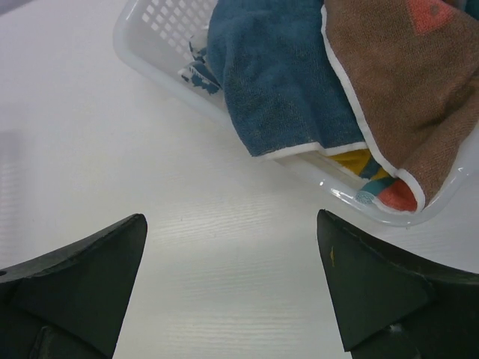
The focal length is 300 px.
I need to center on the bare white basket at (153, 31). Shift left or right? Answer: Left
Compute the distance along the gripper's forward axis from the finger tips to the bare white basket. Answer: 0.258 m
I want to know the distance between the gripper fingertips and the brown orange-bear terry towel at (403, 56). Answer: 0.169 m
